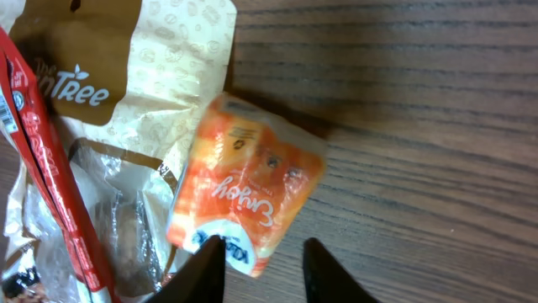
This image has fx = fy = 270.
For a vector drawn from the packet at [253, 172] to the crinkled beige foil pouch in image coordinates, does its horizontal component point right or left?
left
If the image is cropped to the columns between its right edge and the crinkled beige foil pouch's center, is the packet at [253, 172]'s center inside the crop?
yes
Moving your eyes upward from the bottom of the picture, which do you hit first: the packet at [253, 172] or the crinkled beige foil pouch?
the packet
